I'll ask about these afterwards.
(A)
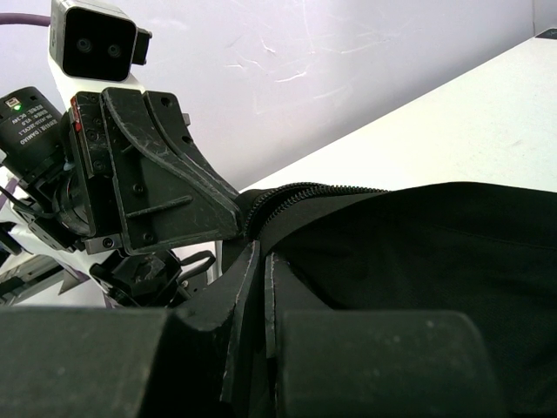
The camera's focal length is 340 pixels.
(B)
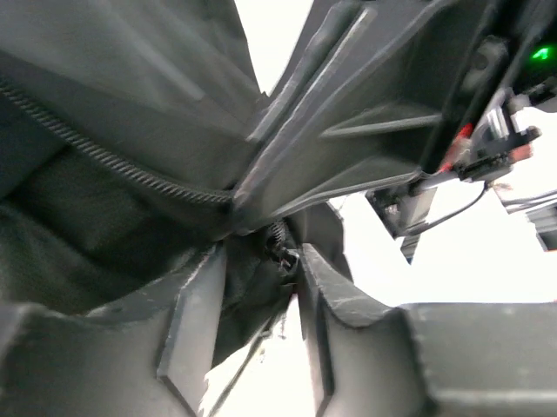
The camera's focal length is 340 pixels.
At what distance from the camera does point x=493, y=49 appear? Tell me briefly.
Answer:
Looking through the camera, point x=493, y=49 is about 0.102 metres away.
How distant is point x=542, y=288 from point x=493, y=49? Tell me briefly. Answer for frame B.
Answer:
distance from point x=493, y=49 to point x=542, y=288 is roughly 0.772 metres
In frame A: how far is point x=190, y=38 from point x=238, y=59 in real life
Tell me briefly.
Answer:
The distance of point x=238, y=59 from point x=190, y=38 is about 0.088 metres.
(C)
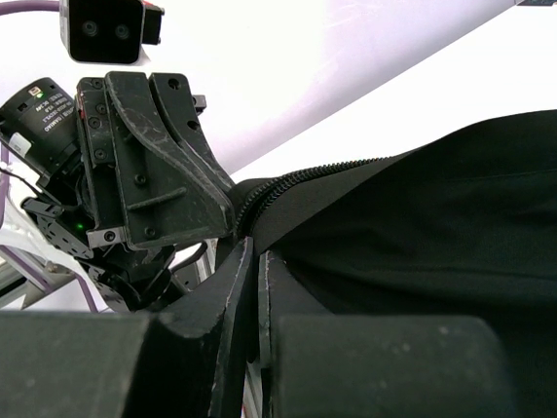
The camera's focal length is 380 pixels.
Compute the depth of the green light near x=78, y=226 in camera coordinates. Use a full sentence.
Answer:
The camera is separated from the green light near x=78, y=226 by 0.314 metres.
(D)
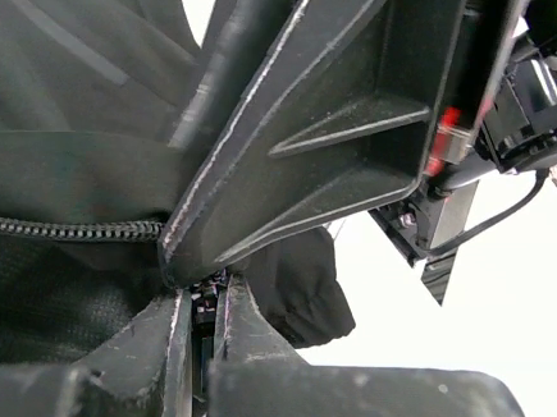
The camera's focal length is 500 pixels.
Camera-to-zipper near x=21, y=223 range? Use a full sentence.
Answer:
In camera coordinates, the zipper near x=21, y=223 has a depth of 0.118 metres.
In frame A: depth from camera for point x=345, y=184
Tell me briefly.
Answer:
The distance between the lens and point x=345, y=184 is 0.563 metres.
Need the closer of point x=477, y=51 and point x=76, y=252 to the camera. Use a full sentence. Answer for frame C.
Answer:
Of point x=477, y=51 and point x=76, y=252, the camera is closer to point x=76, y=252.
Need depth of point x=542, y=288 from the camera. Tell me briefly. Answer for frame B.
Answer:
Looking through the camera, point x=542, y=288 is about 0.676 metres away.
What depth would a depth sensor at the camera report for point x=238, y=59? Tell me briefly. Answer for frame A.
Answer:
The camera is separated from point x=238, y=59 by 0.603 metres.
